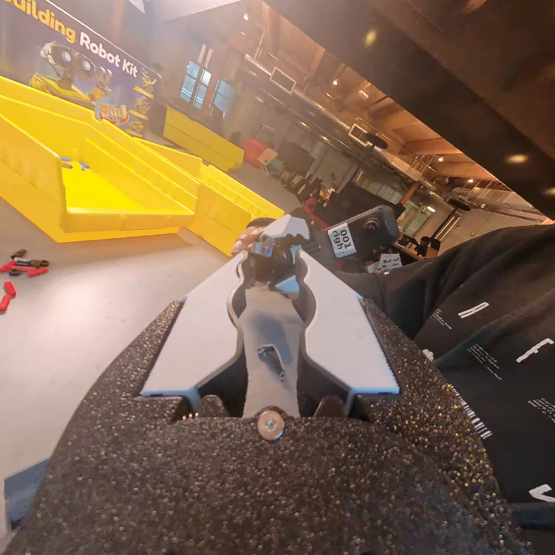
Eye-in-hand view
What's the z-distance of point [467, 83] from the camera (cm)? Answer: Around 298.1 centimeters.
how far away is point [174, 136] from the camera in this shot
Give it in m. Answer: Around 0.882 meters.
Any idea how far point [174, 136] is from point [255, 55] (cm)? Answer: Around 536.8 centimeters.
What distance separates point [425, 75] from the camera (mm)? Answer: Around 3118 millimeters.
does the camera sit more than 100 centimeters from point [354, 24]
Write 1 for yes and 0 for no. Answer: 1
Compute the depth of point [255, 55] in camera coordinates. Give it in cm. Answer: Around 461.3 centimeters.
